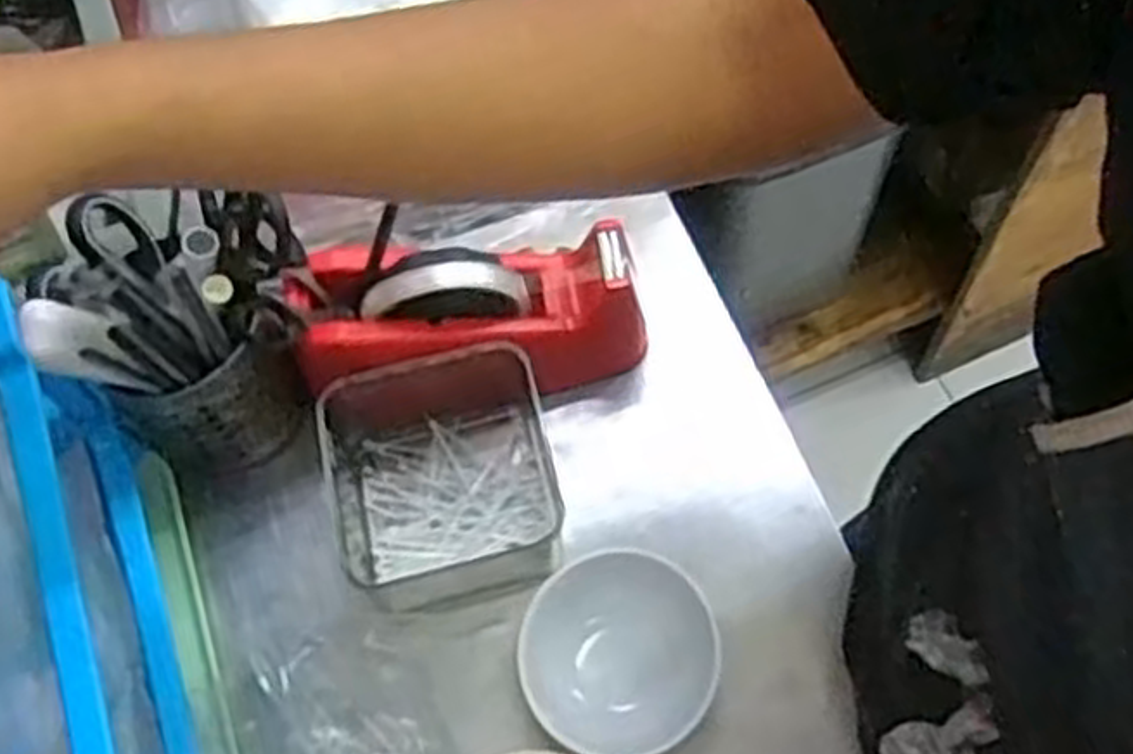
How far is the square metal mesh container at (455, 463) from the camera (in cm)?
65.4
